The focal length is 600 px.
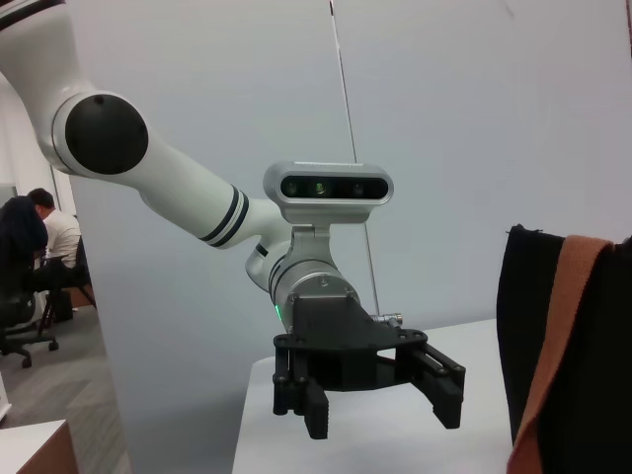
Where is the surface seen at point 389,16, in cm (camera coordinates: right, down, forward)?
(9.1, -30.4, 82.5)

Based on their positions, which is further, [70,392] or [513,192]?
[70,392]

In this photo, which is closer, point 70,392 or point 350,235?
point 350,235

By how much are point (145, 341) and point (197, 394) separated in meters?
0.108

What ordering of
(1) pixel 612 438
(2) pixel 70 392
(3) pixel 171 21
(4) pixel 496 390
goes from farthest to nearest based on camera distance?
(2) pixel 70 392 > (3) pixel 171 21 > (4) pixel 496 390 > (1) pixel 612 438

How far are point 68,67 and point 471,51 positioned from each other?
56.4 cm

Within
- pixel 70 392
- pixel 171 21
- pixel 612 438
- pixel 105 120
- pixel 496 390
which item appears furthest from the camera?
pixel 70 392

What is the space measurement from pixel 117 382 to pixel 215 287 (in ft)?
0.644

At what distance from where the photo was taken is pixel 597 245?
0.308 m

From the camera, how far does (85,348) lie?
3.594m

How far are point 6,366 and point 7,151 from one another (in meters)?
2.046

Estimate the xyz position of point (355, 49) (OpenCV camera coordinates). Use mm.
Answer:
(45, -260, 828)

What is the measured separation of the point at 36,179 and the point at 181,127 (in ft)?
14.854

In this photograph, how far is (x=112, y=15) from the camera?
804 mm

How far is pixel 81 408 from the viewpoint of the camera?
2.598 m

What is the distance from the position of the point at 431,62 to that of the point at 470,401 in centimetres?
46.6

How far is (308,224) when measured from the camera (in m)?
0.530

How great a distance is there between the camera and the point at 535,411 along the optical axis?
1.067 ft

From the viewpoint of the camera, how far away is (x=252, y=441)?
1.951 feet

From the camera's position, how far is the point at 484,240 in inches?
34.66

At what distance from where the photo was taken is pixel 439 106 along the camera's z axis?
84.6cm

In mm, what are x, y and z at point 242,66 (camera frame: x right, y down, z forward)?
(-111, -236, 824)

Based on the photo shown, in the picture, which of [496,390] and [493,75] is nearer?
[496,390]
